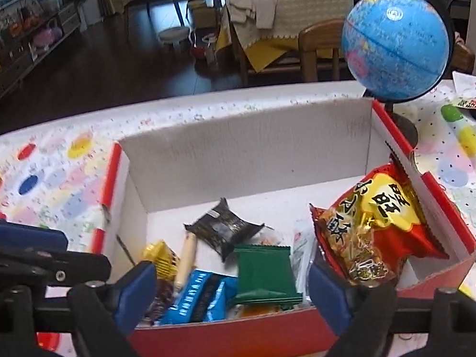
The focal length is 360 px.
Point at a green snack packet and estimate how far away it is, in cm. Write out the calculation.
Pixel: (266, 281)
Endpoints: (238, 274), (294, 276)
Apparent size = sqrt((294 - 238)**2 + (276 - 274)**2) = 56 px
Physical size ~ 4.7 cm
Distance = focal length * physical size / apparent size = 360 * 4.7 / 56 = 30.2 cm
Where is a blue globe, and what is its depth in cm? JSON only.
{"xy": [394, 34], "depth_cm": 33.4}
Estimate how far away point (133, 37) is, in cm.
335.3
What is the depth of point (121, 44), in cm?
327.9
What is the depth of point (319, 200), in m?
0.403
